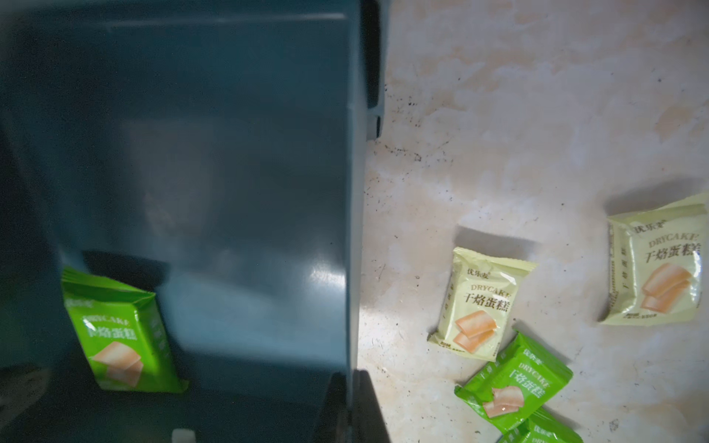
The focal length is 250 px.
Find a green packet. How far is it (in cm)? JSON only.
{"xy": [114, 314], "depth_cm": 15.9}
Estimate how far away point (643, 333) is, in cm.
18.5
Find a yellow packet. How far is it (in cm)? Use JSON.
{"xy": [486, 279], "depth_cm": 17.9}
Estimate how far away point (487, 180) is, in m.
0.178
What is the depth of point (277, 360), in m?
0.179
